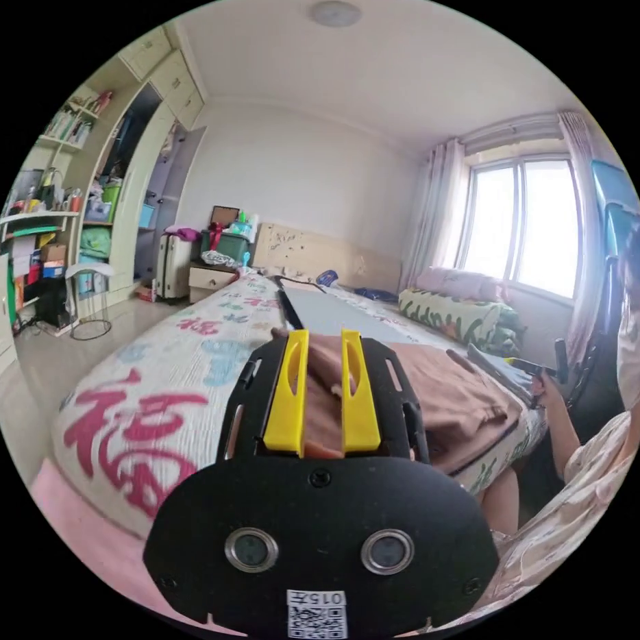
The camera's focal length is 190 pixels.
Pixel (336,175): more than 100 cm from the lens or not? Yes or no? yes
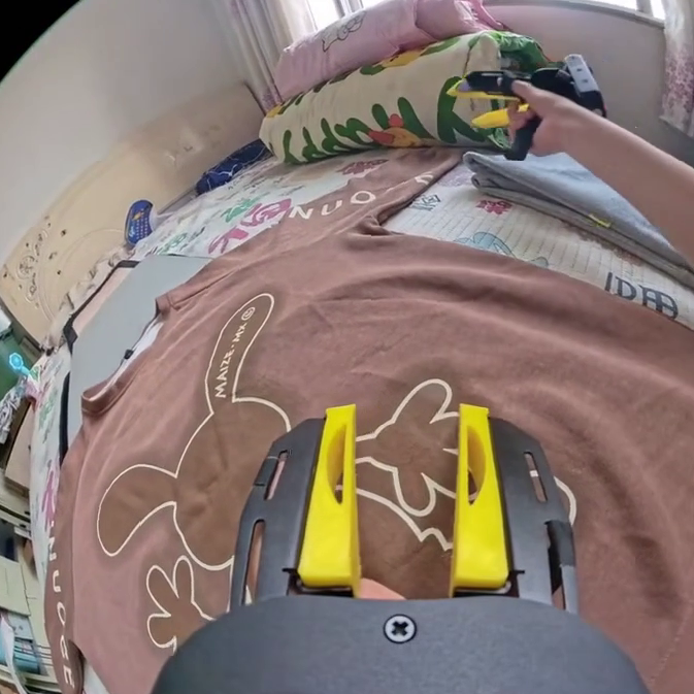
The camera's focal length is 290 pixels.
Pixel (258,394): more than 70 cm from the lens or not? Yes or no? no
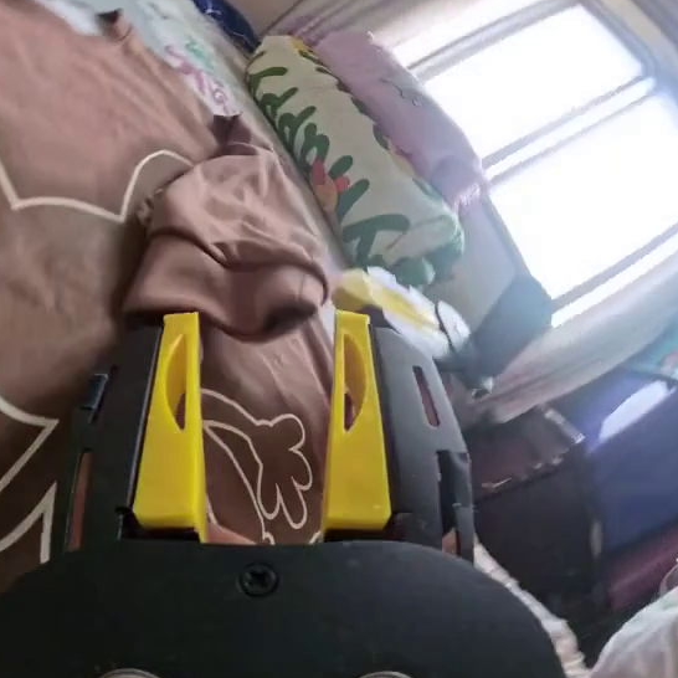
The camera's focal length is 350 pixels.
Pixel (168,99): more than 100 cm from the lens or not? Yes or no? no
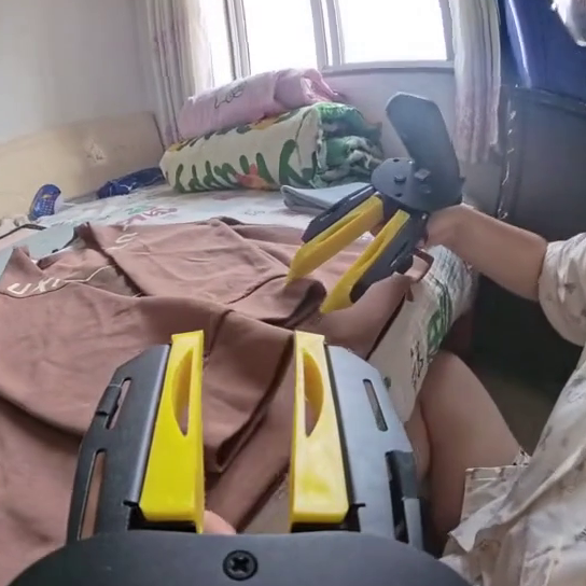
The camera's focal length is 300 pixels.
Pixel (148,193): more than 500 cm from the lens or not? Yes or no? no
